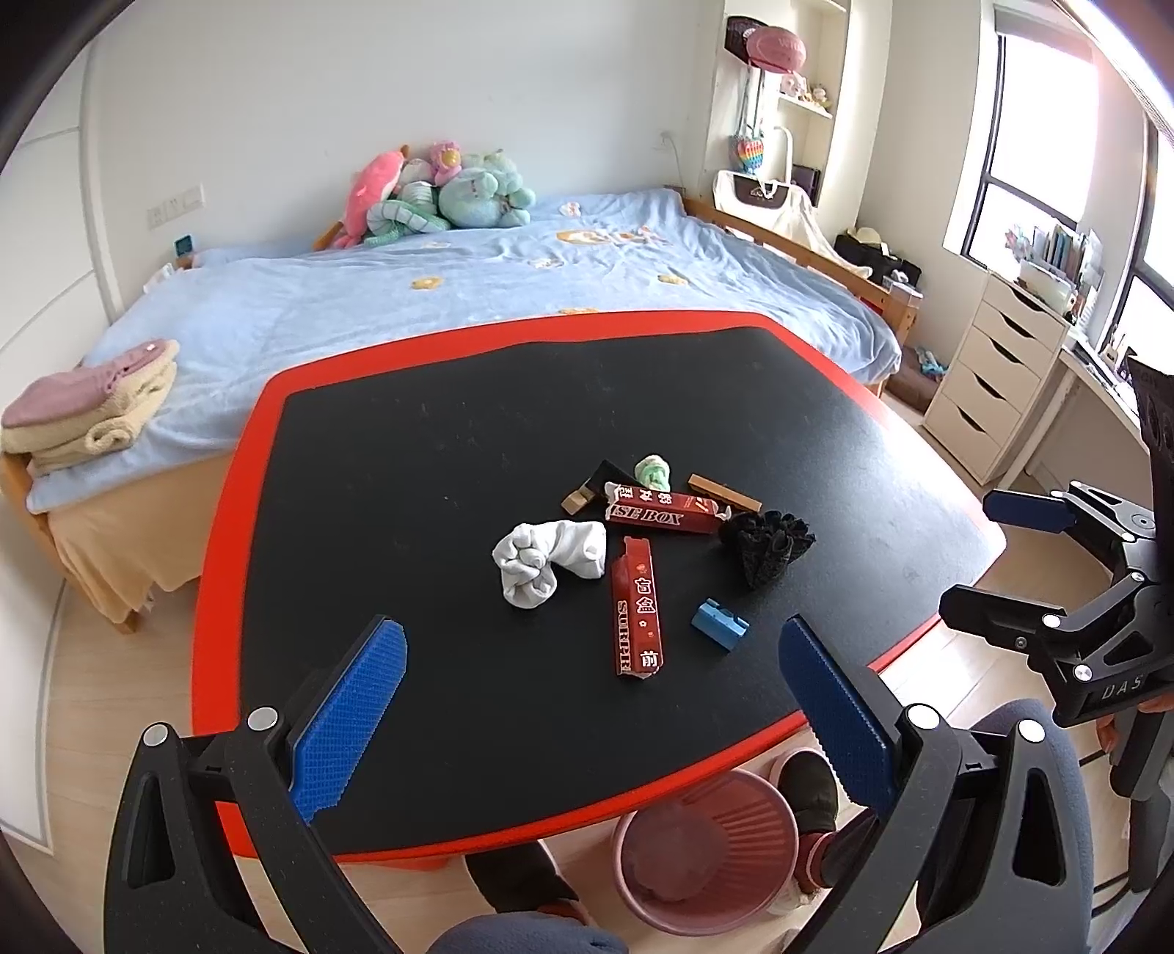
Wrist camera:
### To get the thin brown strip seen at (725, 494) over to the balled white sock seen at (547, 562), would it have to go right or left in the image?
left

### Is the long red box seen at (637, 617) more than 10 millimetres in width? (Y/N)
Y

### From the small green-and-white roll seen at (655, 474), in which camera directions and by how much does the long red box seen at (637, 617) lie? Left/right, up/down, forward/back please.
left 21 millimetres, then down 87 millimetres, then back 83 millimetres

